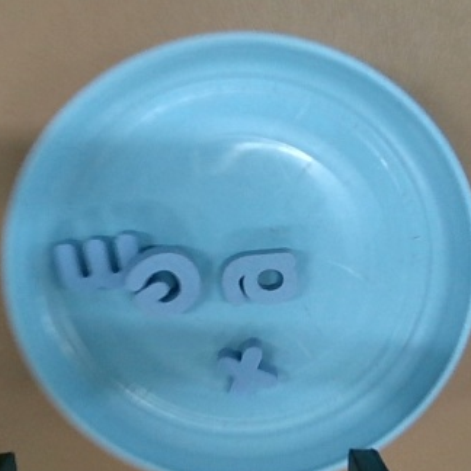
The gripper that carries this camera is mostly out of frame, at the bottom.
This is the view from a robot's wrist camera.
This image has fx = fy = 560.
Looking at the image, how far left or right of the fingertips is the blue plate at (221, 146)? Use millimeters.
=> right by 12 millimeters
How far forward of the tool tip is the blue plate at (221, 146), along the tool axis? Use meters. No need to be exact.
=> 0.09 meters
